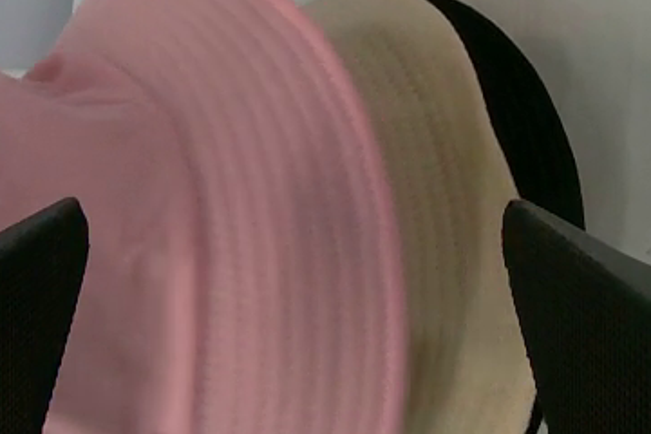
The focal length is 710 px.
the black hat near <530, 122> L/R of the jaws: Right
the black hat near <530, 122> forward offset from fingertips along the gripper's pointing direction: 4.0 inches
